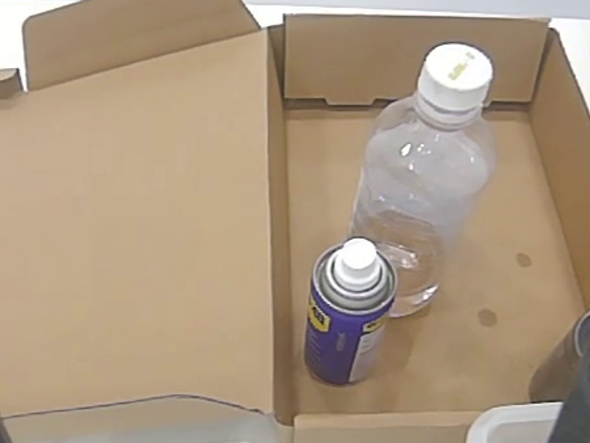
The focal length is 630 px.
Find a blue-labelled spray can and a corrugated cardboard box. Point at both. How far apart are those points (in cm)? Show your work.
Blue-labelled spray can: pixel (353, 286), depth: about 31.2 cm
Corrugated cardboard box: pixel (119, 233), depth: about 40.8 cm
Offset in the image plane: about 14.3 cm
Depth offset = 40.8 - 31.2 = 9.6 cm
Total distance = sqrt(offset in the image plane^2 + depth offset^2) = sqrt(14.3^2 + 9.6^2) = 17.2 cm
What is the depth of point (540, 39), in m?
0.475
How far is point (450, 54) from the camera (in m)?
0.276
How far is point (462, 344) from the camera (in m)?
0.409
